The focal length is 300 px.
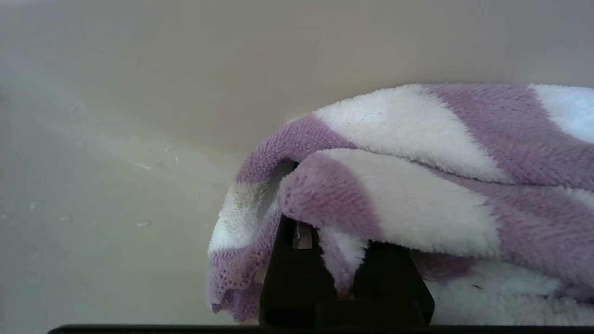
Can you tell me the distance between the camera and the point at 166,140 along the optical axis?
0.13m

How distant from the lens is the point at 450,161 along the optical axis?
0.09 meters

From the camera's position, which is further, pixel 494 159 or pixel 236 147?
pixel 236 147

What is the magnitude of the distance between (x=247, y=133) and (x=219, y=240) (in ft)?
0.15

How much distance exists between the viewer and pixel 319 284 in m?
0.07

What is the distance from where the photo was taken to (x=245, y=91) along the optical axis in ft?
0.37

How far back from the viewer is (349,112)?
10.6 cm

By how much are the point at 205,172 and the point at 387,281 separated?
3.73 inches

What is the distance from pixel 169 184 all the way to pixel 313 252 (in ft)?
0.27

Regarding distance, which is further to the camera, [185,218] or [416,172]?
[185,218]

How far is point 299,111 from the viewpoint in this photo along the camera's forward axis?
115mm

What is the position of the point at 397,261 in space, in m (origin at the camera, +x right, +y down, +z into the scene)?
(0.027, 0.024, 0.079)

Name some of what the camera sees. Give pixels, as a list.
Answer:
- towel [417,185]

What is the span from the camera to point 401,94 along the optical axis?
0.331 feet

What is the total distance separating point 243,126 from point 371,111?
5.3 cm

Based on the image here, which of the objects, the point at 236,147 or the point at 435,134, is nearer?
the point at 435,134

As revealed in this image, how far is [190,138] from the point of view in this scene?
132mm

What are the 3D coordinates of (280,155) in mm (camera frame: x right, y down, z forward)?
(-6, -6, 111)
